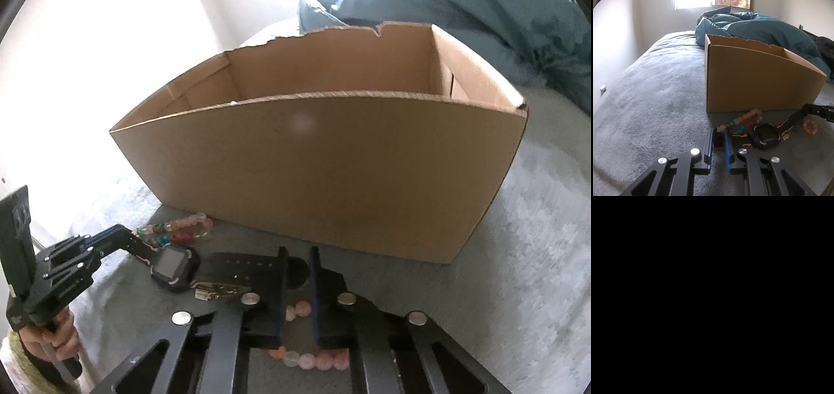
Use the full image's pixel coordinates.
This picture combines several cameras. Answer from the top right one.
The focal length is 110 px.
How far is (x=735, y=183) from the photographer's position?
0.292 ft

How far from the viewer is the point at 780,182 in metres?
0.036

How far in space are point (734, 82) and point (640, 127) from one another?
0.548 ft

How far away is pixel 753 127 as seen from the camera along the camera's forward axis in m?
0.158

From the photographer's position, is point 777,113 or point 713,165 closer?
point 713,165

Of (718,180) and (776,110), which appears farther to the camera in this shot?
(776,110)

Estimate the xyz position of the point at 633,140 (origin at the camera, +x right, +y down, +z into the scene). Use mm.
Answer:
(-124, 61, 117)

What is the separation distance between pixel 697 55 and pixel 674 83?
0.265 meters

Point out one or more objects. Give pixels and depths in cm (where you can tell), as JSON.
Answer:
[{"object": "open cardboard box", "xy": [759, 80], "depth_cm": 14.6}, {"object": "dark watch", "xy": [766, 136], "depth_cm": 13.2}, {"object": "longer multicoloured bead string", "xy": [744, 119]}, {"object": "grey bed cover", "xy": [648, 110], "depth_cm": 16.8}]

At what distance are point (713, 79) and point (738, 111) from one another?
0.257 ft

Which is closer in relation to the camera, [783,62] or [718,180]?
[718,180]

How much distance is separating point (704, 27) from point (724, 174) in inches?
27.48

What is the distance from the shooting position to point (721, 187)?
0.084 m

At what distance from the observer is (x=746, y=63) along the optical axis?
0.422 ft

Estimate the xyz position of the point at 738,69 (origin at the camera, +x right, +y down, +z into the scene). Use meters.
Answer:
(0.033, -0.038, 0.135)

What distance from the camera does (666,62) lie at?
36.8 centimetres

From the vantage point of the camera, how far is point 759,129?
0.474ft

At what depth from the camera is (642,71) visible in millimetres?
310
